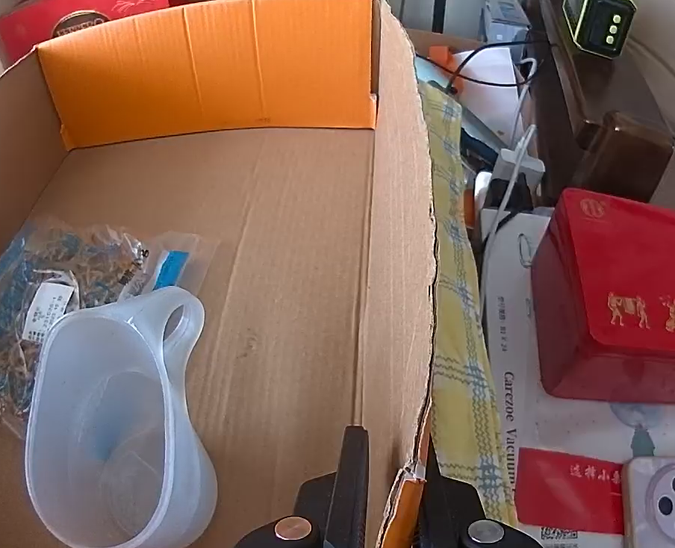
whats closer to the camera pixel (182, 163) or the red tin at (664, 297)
red tin at (664, 297)
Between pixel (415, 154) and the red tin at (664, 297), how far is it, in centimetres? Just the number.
19.1
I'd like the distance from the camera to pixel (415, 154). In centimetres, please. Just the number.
13.4
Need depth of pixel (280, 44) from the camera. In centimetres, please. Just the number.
24.9
